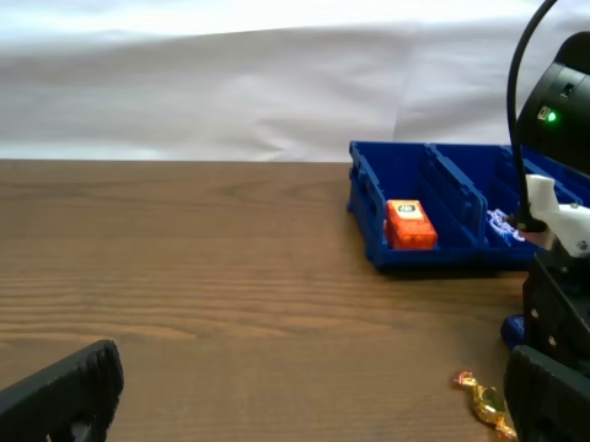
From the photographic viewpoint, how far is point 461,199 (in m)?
0.397

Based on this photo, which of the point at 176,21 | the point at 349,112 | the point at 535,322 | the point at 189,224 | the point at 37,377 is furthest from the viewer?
the point at 349,112

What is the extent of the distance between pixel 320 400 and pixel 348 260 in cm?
16.8

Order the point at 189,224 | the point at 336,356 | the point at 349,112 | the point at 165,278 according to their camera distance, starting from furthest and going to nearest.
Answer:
the point at 349,112 > the point at 189,224 > the point at 165,278 > the point at 336,356

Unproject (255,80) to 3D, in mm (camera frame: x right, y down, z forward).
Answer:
(-55, -196, 557)

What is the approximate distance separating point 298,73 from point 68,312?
40.6cm

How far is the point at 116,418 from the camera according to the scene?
26.2 centimetres

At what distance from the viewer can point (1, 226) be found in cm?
44.3

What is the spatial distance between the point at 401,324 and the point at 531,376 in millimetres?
271

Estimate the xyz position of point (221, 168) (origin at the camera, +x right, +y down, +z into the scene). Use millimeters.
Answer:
(-108, -78, 596)

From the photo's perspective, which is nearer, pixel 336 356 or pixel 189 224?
pixel 336 356

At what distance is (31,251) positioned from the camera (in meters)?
0.409

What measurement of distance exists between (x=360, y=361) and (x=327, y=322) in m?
0.047

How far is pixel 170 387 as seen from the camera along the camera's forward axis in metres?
0.282

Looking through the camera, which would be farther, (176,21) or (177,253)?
(176,21)

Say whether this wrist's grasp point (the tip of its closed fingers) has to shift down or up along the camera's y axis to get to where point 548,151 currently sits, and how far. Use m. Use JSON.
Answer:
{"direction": "up", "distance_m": 0.074}

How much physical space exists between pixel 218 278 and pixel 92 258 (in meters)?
0.131

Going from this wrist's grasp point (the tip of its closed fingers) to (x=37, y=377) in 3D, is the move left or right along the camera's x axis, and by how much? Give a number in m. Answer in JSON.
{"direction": "left", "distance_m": 0.053}

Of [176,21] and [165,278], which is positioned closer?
[165,278]

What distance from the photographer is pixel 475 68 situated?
562mm

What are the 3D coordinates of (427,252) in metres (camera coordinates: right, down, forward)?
(0.127, 0.030, 0.380)

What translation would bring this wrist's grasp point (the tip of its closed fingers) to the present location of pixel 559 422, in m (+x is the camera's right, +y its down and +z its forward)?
(0.045, 0.000, -0.027)

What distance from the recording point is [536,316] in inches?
10.18

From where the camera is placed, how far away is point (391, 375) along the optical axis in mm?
297

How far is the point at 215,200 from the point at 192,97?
0.537 feet

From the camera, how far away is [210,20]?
51.5 centimetres

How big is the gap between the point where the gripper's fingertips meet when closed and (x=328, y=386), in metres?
0.210
